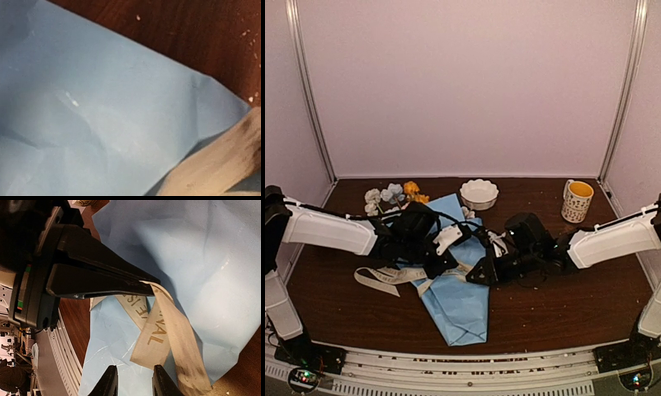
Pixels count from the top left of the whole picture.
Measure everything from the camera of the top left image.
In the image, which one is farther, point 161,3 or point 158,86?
point 161,3

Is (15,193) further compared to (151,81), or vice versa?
(151,81)

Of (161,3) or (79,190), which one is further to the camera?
(161,3)

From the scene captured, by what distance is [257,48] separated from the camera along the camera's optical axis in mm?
188

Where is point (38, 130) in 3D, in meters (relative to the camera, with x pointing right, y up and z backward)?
(-0.031, -0.011, -0.092)

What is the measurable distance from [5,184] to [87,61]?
52mm

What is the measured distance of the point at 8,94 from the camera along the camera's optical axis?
94 mm

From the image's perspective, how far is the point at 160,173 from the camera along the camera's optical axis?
0.097m

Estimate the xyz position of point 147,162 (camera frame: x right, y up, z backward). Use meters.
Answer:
(0.006, -0.022, -0.097)

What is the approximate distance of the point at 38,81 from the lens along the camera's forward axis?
0.320 ft

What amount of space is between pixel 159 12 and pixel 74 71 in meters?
0.110

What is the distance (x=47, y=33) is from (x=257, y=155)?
93mm

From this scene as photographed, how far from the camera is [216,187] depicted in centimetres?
9.3

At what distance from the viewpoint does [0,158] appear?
0.086 m

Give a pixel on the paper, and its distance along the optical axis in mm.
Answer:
(1,156), 86 mm

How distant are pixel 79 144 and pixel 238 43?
142mm

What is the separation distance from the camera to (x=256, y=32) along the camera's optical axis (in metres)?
0.193

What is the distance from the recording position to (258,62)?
7.25 inches
